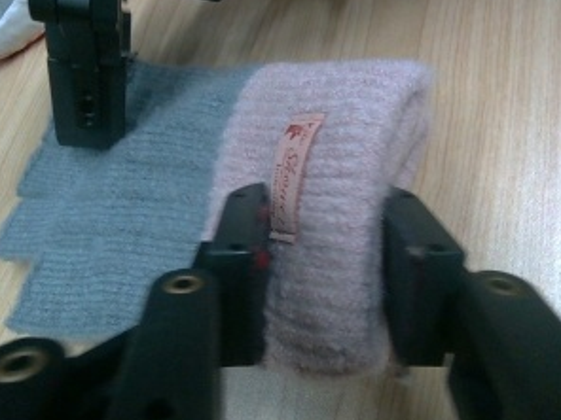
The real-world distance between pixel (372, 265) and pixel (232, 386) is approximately 2.4 in.
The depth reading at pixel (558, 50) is 4.9 in.
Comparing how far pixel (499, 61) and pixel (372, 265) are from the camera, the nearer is pixel (372, 265).
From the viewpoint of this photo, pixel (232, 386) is 4.7 in away.
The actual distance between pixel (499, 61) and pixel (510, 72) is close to 0.2 in.
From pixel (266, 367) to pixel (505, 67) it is 4.7 in.
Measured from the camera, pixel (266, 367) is 4.6 in away.
